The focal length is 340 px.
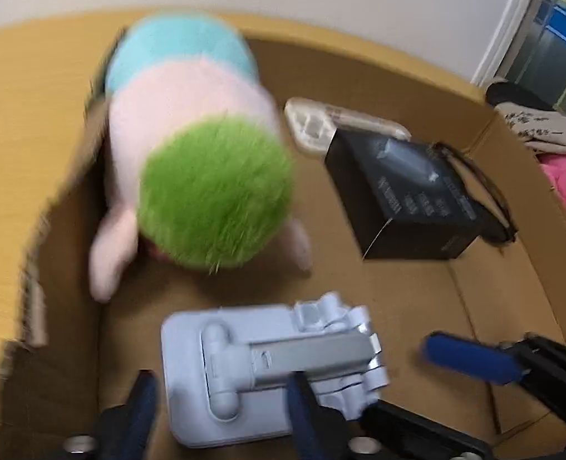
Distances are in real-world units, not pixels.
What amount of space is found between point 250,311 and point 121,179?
0.292 ft

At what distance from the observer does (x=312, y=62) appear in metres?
0.307

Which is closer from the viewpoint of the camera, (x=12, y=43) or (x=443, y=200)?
(x=443, y=200)

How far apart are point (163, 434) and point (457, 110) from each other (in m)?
0.443

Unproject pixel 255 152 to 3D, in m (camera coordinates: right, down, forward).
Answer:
(-0.009, -0.029, 0.124)

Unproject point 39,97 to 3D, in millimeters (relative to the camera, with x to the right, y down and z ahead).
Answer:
(-262, -166, 298)

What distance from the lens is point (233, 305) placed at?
0.189 metres

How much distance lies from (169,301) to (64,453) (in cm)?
12.3

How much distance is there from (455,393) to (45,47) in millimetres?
677

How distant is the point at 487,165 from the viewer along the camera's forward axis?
1.309 feet

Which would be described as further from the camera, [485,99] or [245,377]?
[485,99]

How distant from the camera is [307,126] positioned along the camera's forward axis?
316 mm

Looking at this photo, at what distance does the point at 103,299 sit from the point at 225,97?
10.8 centimetres

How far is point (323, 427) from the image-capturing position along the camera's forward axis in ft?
0.270

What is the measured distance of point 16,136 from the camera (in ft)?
0.809

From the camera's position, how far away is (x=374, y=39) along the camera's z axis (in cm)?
77.2

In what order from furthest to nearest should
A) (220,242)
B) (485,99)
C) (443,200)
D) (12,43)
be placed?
(485,99) → (12,43) → (443,200) → (220,242)

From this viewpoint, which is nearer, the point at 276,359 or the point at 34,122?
the point at 276,359

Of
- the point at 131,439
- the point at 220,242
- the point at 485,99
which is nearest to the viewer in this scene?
the point at 131,439

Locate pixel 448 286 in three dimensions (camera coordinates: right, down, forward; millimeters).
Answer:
(135, 39, 252)

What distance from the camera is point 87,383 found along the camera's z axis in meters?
0.127

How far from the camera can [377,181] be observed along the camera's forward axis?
232 millimetres
